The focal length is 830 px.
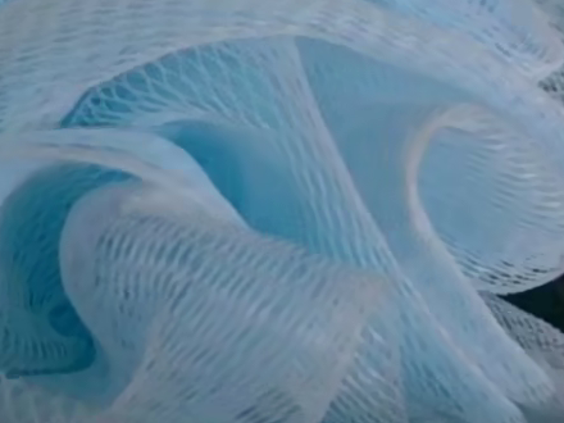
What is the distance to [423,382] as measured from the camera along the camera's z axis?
8.0 centimetres

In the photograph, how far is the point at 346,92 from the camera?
0.275ft

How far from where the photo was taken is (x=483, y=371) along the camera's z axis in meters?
0.082

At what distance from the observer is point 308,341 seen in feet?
0.240

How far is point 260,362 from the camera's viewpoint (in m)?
0.072

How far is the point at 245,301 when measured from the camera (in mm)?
73

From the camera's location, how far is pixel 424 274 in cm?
8.2
